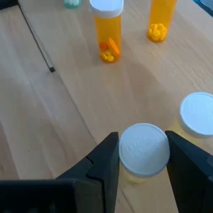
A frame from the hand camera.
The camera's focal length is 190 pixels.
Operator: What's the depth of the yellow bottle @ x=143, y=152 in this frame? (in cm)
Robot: 9.1 cm.
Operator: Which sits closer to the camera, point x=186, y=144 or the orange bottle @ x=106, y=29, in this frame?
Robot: Point x=186, y=144.
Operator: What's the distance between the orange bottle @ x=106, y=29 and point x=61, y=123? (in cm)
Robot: 20.9 cm.
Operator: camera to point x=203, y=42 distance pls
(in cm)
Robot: 20.8 cm.
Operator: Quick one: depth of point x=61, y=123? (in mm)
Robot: 332 mm.
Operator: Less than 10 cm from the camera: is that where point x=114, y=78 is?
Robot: Nope.
